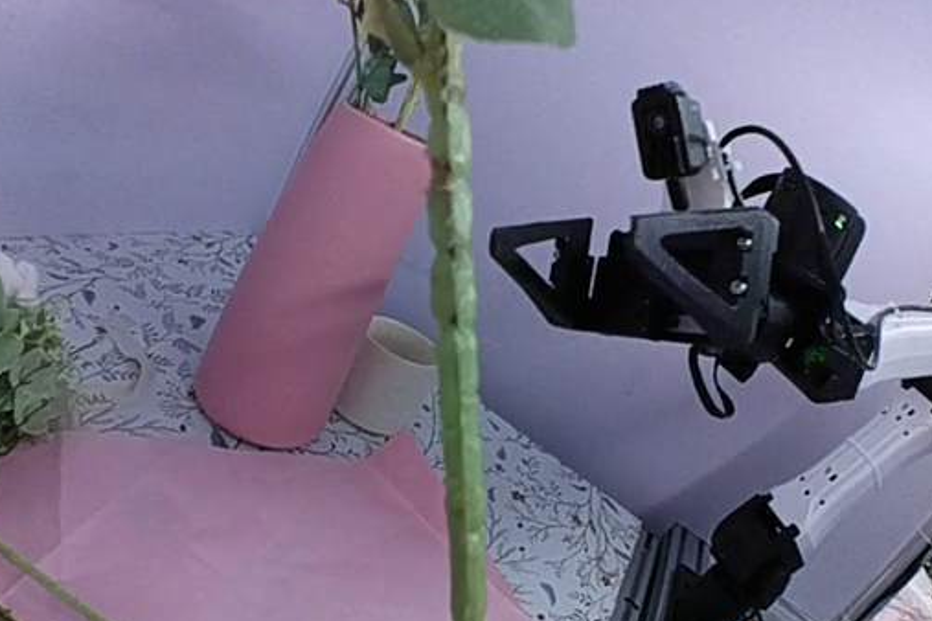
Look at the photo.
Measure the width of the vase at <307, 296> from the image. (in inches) Probably around 4.2 inches.
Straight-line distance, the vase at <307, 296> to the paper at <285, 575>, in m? Around 0.198 meters, point to point.
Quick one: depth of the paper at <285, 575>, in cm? Estimated at 39.7 centimeters.
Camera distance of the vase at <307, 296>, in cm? About 44.3 centimeters.
